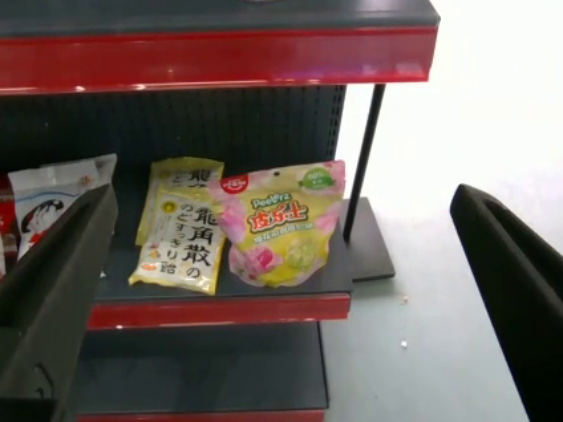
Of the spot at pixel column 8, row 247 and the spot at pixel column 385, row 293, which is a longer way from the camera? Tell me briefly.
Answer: the spot at pixel column 385, row 293
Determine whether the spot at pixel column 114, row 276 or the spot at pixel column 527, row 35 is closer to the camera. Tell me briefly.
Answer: Should be the spot at pixel column 114, row 276.
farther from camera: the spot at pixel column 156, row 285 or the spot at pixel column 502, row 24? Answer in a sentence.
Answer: It would be the spot at pixel column 502, row 24.
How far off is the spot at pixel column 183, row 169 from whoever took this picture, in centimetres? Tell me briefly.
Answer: 79.4 cm or so.
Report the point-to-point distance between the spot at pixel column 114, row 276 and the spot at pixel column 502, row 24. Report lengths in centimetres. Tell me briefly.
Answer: About 217.3 cm, straight-line.
